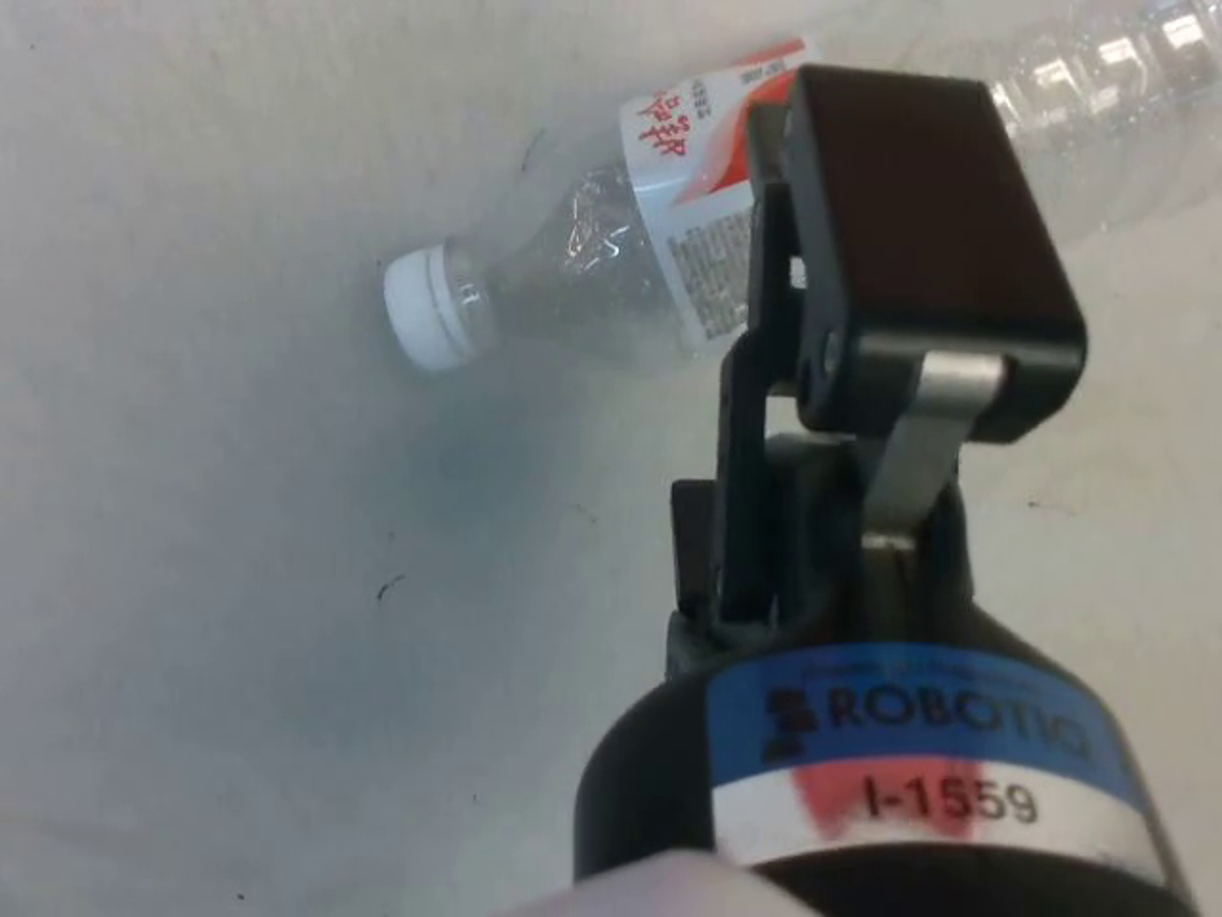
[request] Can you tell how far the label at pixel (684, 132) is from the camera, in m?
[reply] 0.263 m.
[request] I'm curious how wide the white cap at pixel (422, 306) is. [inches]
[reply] Approximately 0.7 in.
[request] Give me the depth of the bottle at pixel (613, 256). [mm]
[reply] About 274 mm.
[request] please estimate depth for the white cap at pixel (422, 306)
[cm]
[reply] The camera is 29.4 cm from the white cap at pixel (422, 306).
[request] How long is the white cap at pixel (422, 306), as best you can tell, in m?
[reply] I'd guess 0.031 m.
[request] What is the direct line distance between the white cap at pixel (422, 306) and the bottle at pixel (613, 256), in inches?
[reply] roughly 2.1 in
